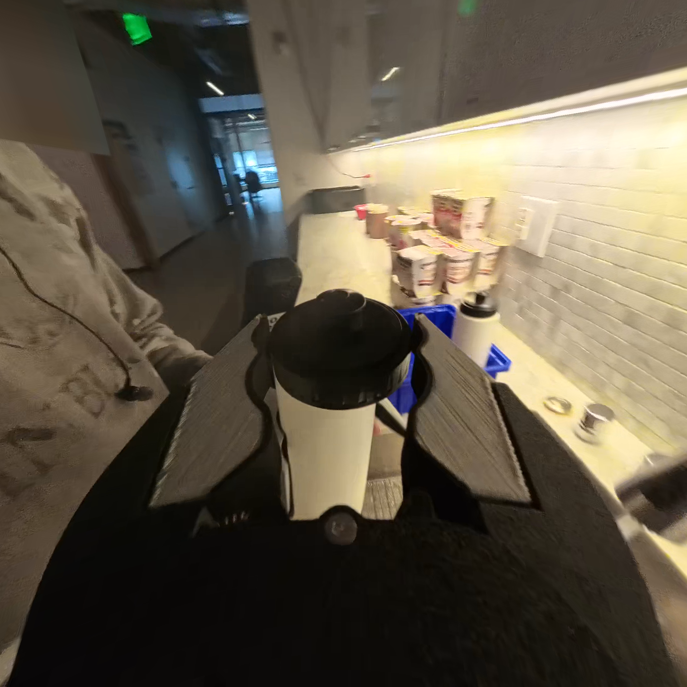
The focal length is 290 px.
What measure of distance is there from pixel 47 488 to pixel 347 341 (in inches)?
8.68

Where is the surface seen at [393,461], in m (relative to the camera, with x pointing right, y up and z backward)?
(0.107, -0.255, -0.621)

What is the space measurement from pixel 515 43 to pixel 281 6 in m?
3.116

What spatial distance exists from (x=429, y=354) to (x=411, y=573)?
69 mm

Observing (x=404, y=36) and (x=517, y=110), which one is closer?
(x=517, y=110)

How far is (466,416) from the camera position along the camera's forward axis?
79 mm

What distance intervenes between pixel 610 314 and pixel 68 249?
764mm

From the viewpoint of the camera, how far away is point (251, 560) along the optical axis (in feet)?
0.156

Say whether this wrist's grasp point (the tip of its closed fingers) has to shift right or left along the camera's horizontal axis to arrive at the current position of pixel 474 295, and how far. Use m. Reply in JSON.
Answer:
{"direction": "right", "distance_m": 0.235}

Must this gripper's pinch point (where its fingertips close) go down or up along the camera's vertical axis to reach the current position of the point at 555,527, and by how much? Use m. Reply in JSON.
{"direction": "down", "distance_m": 0.050}

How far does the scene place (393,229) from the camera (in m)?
1.159

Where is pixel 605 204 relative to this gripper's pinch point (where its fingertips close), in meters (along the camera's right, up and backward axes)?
(0.453, 0.226, -0.346)

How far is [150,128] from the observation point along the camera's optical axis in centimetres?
497.2

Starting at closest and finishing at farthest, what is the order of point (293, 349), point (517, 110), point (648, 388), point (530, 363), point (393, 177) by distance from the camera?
1. point (293, 349)
2. point (517, 110)
3. point (648, 388)
4. point (530, 363)
5. point (393, 177)

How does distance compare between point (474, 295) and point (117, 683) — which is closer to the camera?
point (117, 683)

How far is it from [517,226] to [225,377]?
32.52 inches

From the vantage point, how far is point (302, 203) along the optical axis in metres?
2.928

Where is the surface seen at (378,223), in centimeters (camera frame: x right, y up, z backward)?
(21.1, 71.8, -172.5)

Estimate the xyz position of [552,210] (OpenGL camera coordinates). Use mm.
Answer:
(438, 278, -603)

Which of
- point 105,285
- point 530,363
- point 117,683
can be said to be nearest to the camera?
point 117,683

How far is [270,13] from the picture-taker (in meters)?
2.224

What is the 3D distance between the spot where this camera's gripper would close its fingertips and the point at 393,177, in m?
1.875

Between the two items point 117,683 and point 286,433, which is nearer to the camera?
point 117,683

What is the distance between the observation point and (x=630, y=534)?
21.4cm

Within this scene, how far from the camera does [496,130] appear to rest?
750 mm

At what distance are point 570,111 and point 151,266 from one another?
5.328m

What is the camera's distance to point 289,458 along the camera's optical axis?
0.683ft
